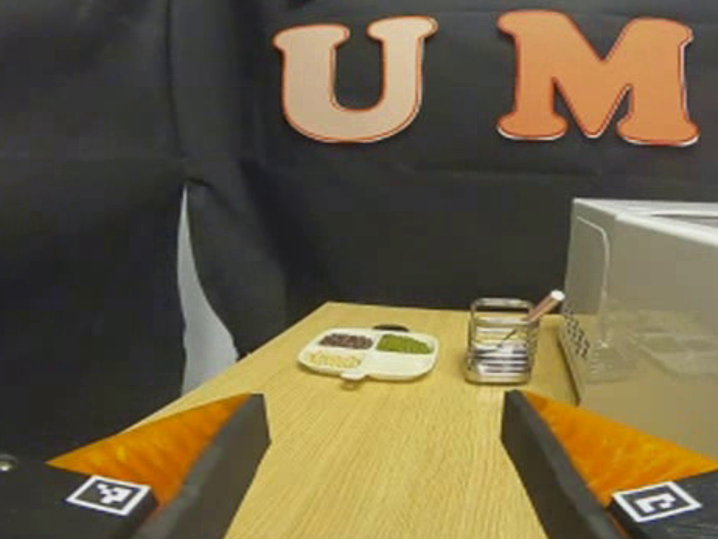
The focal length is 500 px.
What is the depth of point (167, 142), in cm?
105.1
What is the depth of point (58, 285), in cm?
73.3
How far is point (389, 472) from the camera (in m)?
0.38
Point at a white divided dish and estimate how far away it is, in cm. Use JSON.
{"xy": [353, 364], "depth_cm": 60.1}
